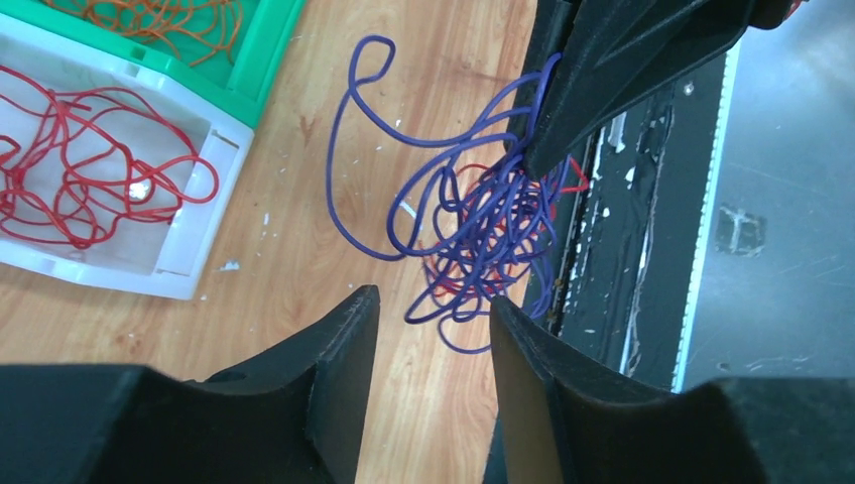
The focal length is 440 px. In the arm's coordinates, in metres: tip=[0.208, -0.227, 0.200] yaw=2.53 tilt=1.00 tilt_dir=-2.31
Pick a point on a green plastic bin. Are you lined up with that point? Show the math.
Green plastic bin: pixel (233, 83)
Where the gripper would land, going straight down: (385, 298)
Offset right in the picture: about -0.107 m
Offset up in the picture: about 0.134 m
Picture right, in the arm's axes = (cos(yaw), sin(yaw)) = (cos(2.53), sin(2.53)) = (-0.819, 0.574)
Picture up, in the arm's axes = (-sin(yaw), cos(yaw)) = (-0.574, -0.819)
Move = offset right * picture right + offset up * picture up = -0.107 * (-0.819, 0.574) + 0.134 * (-0.574, -0.819) = (0.011, -0.171) m
Target = tip + move = (0.208, -0.227) + (0.011, -0.171) = (0.219, -0.398) m
Length of the move = sqrt(0.011^2 + (-0.171)^2) = 0.171 m
Lined up (within 0.02 m)? 0.171 >= 0.02, so no
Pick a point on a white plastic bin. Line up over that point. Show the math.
White plastic bin: pixel (146, 249)
Where the gripper would land, going straight down: (385, 298)
Offset right in the picture: about -0.164 m
Offset up in the picture: about 0.029 m
Picture right, in the arm's axes = (cos(yaw), sin(yaw)) = (cos(2.53), sin(2.53)) = (-0.819, 0.574)
Picture up, in the arm's axes = (-sin(yaw), cos(yaw)) = (-0.574, -0.819)
Move = offset right * picture right + offset up * picture up = -0.164 * (-0.819, 0.574) + 0.029 * (-0.574, -0.819) = (0.118, -0.118) m
Target = tip + move = (0.208, -0.227) + (0.118, -0.118) = (0.326, -0.345) m
Length of the move = sqrt(0.118^2 + (-0.118)^2) = 0.167 m
Lined up to begin with (within 0.02 m)? 0.167 >= 0.02, so no
